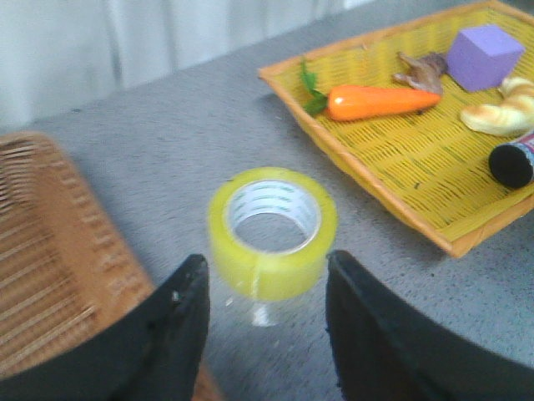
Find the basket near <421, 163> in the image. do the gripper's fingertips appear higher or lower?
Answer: lower
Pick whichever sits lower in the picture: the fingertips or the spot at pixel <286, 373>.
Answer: the spot at pixel <286, 373>
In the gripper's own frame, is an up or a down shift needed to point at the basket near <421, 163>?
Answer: down
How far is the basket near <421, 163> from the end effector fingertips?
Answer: 38.7 centimeters
